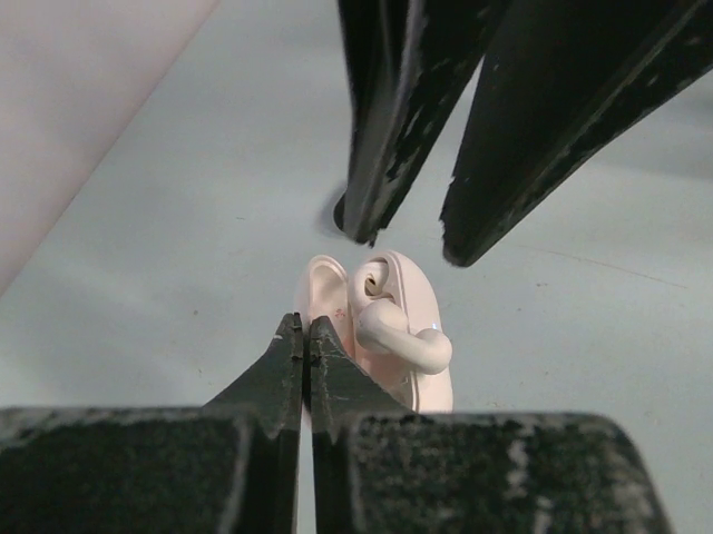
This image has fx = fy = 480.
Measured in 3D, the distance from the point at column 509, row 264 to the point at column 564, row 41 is 32 cm.
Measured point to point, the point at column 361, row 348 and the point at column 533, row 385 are 24 cm apart.
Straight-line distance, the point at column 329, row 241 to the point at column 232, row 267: 10 cm.
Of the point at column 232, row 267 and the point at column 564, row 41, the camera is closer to the point at column 564, row 41.
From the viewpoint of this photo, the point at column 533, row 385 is 34 cm away.
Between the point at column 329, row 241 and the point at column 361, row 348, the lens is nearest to the point at column 361, row 348.
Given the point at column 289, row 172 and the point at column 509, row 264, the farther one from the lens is the point at column 289, row 172.
